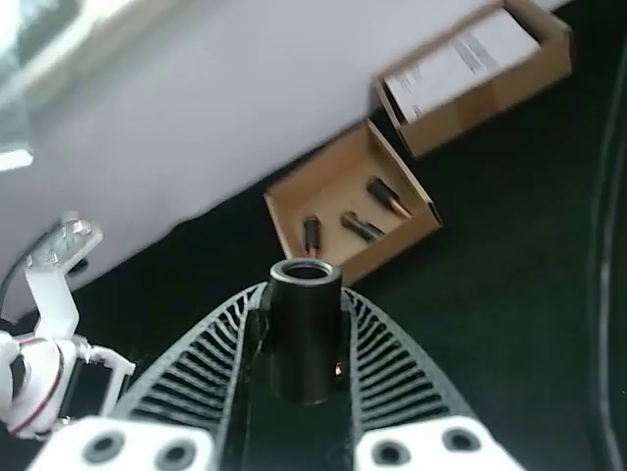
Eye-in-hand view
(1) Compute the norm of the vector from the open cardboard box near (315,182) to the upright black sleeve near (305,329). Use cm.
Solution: The direct distance between the open cardboard box near (315,182) and the upright black sleeve near (305,329) works out to 43.3 centimetres.
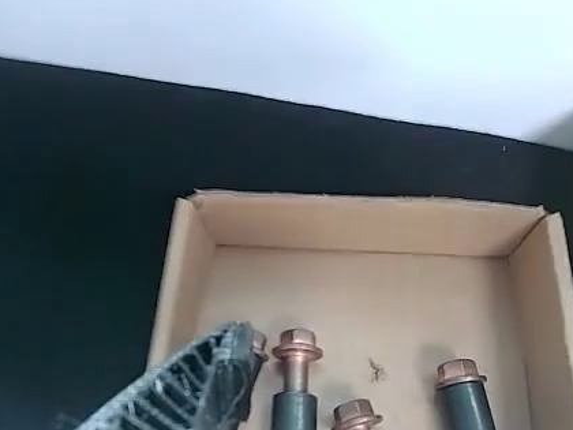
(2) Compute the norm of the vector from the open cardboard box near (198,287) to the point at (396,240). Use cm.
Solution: The direct distance between the open cardboard box near (198,287) and the point at (396,240) works out to 8.8 centimetres.
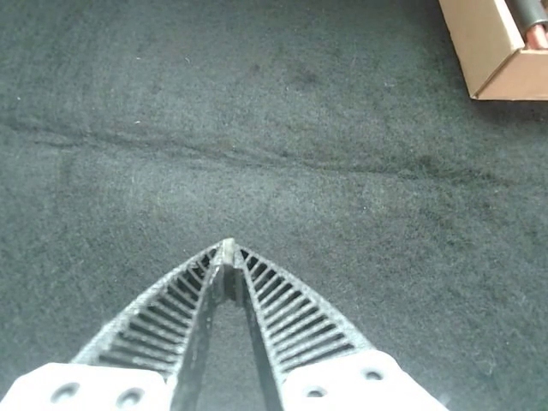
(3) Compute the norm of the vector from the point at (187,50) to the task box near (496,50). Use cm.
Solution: The direct distance between the point at (187,50) and the task box near (496,50) works out to 16.2 centimetres.
